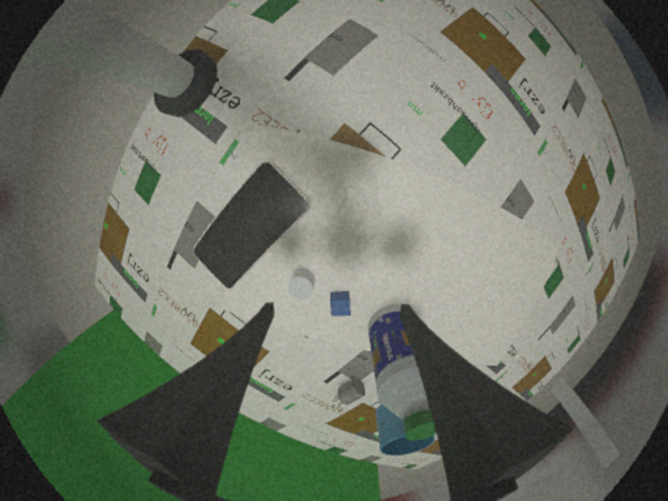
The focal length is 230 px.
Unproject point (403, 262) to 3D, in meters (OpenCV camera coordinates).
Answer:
(0.078, 0.014, 0.247)

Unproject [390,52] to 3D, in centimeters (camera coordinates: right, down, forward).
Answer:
(6.2, -21.7, 17.9)

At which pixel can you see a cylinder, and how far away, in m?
[302,283], 0.231 m

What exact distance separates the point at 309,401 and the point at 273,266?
0.807 feet

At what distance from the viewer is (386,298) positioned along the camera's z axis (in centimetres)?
26.0

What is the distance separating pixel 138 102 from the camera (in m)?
0.881

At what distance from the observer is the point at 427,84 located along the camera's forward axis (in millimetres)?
188

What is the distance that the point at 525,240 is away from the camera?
0.763ft

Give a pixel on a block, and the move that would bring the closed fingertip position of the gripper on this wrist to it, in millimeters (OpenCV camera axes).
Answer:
(339, 303), offset (4, 16, 90)

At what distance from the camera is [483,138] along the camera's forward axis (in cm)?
20.2

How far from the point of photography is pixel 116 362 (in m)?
0.323

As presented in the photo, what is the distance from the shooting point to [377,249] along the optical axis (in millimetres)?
243

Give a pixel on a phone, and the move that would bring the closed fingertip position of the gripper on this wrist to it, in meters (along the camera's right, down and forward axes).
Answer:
(251,223), offset (-0.090, -0.068, 0.082)

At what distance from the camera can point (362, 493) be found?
1.386 ft

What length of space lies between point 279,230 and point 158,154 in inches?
7.91

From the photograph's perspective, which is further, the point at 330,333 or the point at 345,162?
the point at 330,333

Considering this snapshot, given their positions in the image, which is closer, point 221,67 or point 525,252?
point 221,67

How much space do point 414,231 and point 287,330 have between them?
7.73 inches

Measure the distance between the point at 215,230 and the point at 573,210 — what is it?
1.695 ft

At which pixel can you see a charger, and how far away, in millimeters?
(350, 392), 277 millimeters

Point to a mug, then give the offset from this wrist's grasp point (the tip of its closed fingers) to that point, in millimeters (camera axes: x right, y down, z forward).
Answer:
[394,431], offset (88, 228, 107)

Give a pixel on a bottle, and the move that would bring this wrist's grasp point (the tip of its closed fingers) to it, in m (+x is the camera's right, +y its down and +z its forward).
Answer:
[398, 373], offset (0.051, 0.061, 0.014)
